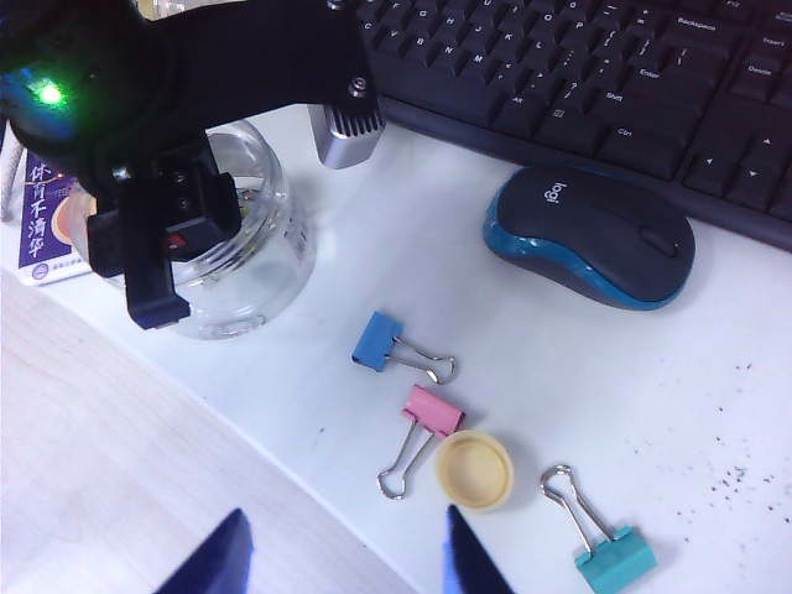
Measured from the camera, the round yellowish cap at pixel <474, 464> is twenty-four centimetres away.
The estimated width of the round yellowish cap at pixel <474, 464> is three centimetres.
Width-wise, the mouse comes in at five centimetres.
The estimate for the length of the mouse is nine centimetres.
